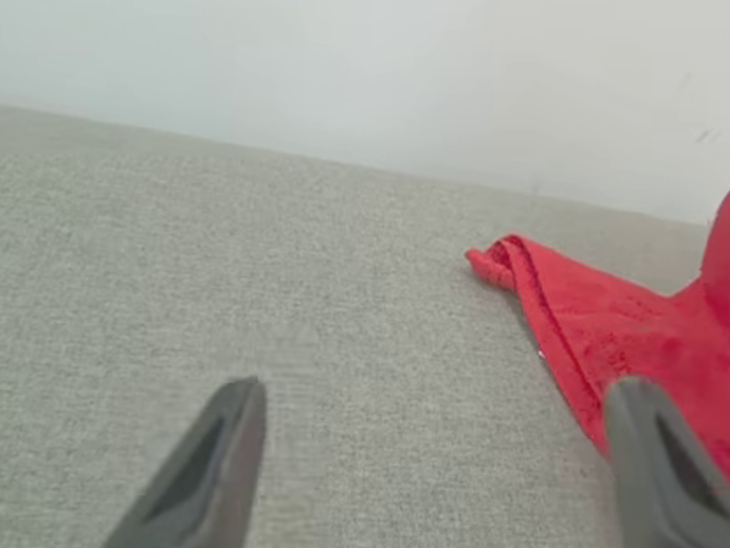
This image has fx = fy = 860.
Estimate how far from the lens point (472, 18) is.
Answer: 54.6 centimetres
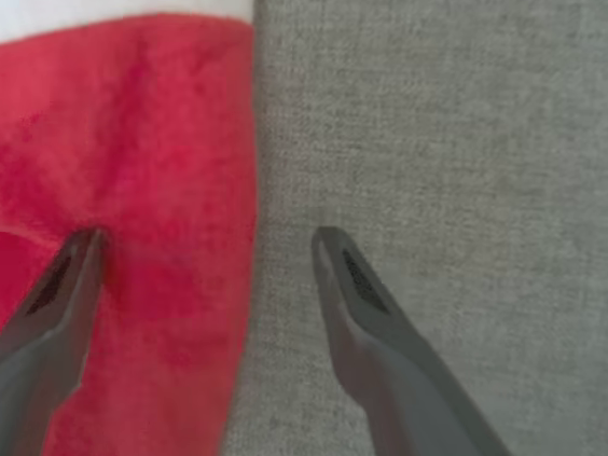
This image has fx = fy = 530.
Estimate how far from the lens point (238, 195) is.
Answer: 9.4 centimetres
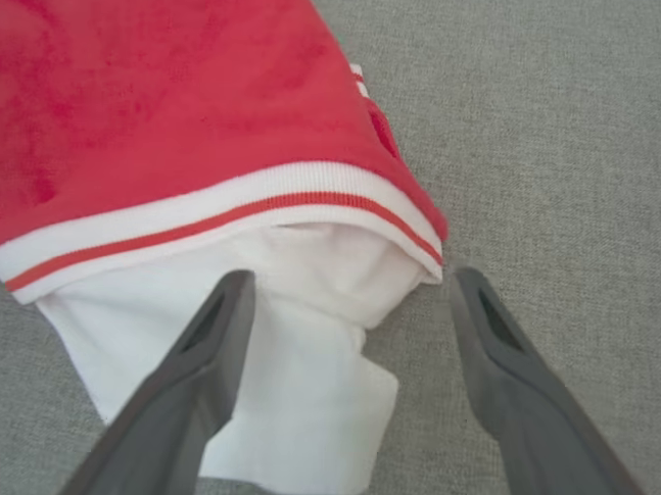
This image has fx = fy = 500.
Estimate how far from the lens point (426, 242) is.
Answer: 13.6 centimetres
